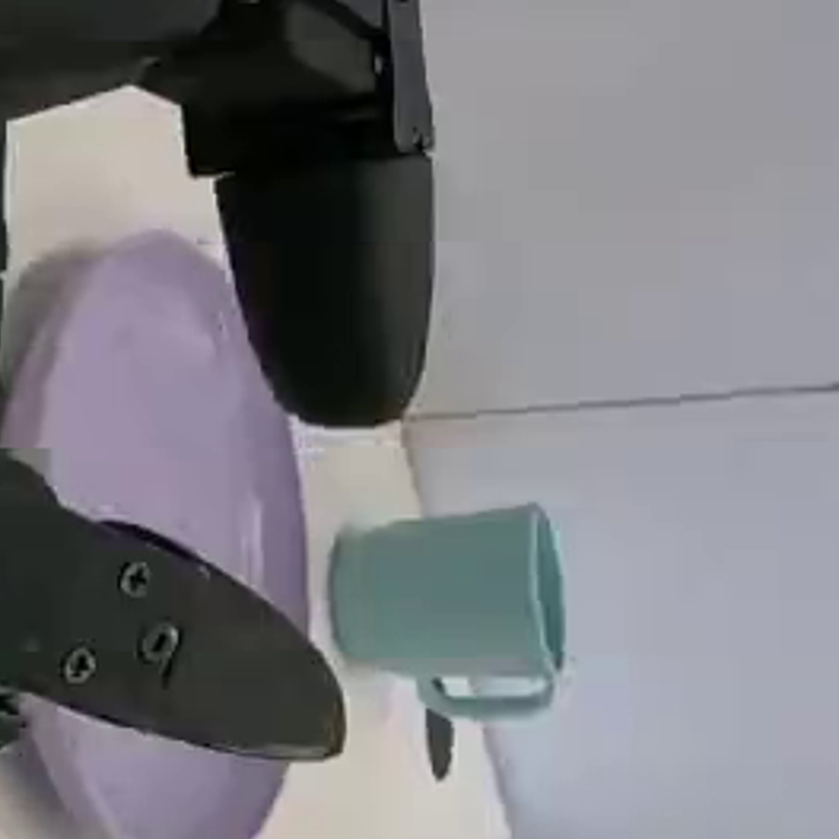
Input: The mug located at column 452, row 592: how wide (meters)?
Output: 0.115 m
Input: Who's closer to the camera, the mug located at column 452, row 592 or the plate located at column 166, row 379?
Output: The plate
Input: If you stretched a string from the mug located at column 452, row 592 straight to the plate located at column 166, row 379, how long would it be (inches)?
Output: 8.0 in
